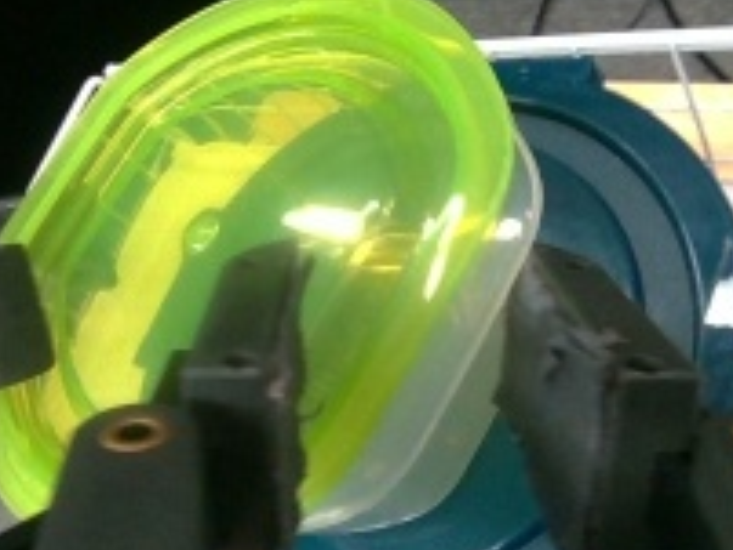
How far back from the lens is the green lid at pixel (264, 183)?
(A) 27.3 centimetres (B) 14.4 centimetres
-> (B)
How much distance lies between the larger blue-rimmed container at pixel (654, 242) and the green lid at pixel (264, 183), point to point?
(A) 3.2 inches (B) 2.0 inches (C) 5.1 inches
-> (A)
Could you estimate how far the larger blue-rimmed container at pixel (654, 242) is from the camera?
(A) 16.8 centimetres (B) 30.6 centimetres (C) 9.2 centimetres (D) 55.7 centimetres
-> (A)
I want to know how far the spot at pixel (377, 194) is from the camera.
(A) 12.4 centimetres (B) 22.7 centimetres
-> (A)
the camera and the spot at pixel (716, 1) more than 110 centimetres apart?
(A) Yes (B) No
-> (A)
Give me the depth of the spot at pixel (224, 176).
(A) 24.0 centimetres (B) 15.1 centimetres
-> (B)
